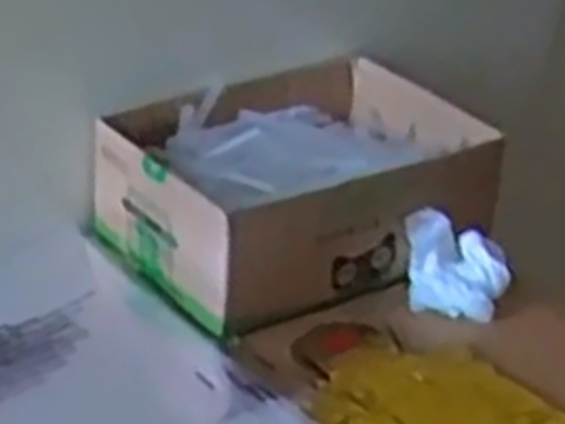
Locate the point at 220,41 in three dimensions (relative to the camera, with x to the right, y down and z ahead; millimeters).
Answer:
(-38, -104, 801)

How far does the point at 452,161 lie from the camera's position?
700 mm

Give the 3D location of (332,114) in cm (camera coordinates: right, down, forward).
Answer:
(2.9, -5.8, 79.4)

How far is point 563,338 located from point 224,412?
0.19 m

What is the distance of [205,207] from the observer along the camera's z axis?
63.1cm

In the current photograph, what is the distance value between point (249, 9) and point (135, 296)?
220mm

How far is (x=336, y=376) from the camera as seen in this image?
625 mm

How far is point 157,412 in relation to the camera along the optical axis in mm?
590

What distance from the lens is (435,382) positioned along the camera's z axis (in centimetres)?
62.3

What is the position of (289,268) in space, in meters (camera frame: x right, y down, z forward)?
(0.004, 0.029, 0.662)

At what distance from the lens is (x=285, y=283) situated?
664mm

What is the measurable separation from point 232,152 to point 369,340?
12.6 cm

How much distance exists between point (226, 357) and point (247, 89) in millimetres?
187

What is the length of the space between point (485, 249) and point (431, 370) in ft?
0.30

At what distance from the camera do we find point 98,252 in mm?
712

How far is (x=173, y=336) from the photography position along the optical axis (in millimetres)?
644

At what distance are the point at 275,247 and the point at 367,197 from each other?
5.9 centimetres

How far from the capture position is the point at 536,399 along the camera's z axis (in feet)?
2.04
